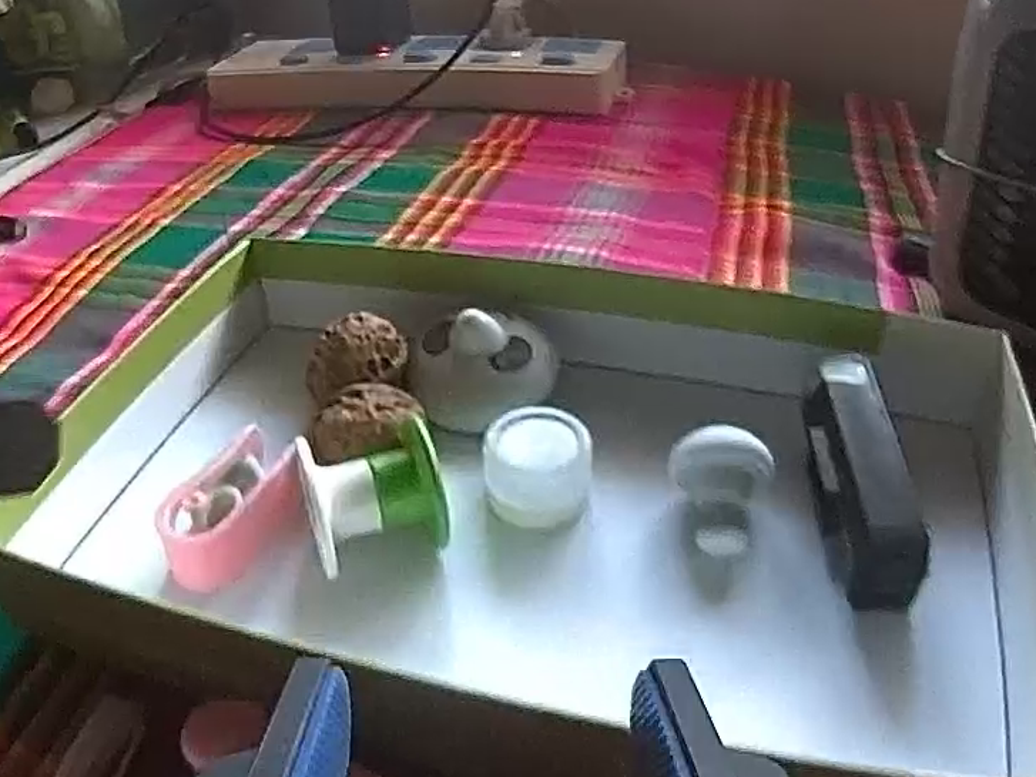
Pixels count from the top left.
Operator: Moving the power strip toward the white knob: is that a move to the left or to the right in this view?
[A] left
[B] right
Robot: [B] right
Operator: The round white toy stays put; if you carried the black block @ [867, 485] there, would you move it right or left across the image?
[A] left
[B] right
Robot: [A] left
Operator: The round white toy stays where it is. Does the pink clip need to be moved left or right to reach it?
[A] right
[B] left
Robot: [A] right
